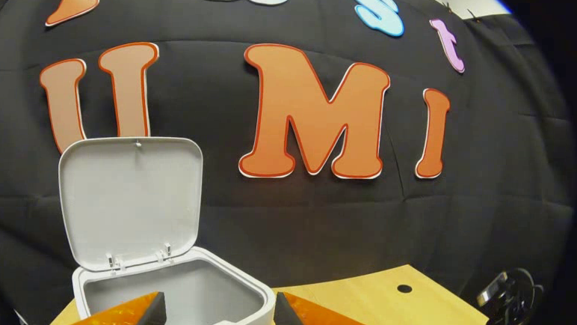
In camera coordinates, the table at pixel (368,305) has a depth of 21.4 inches.
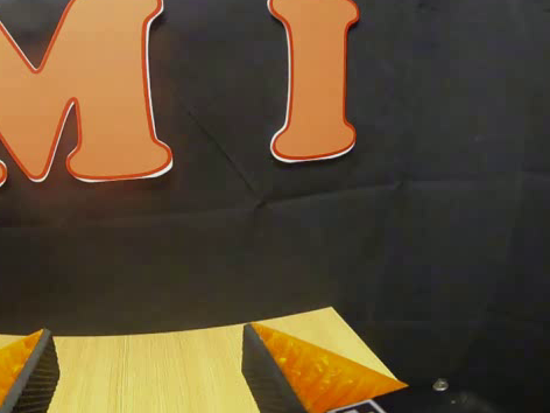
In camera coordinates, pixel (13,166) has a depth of 17.0 inches.
